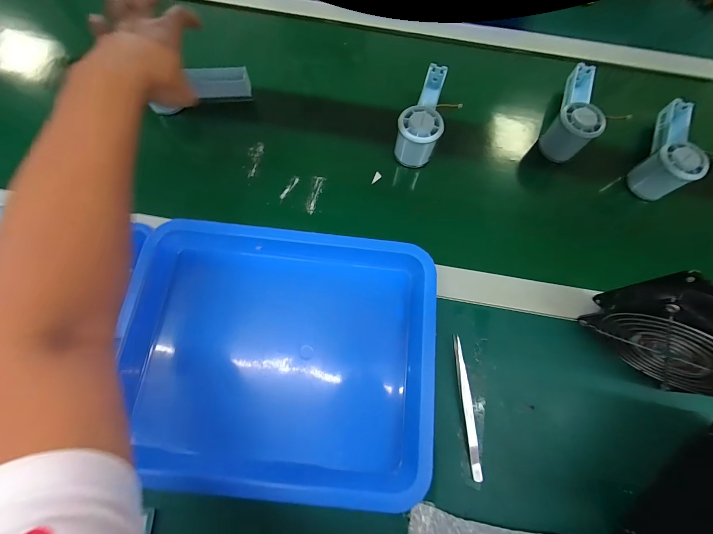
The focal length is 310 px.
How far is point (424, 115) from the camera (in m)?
0.408
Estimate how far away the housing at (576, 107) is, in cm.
44.5
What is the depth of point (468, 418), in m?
0.328
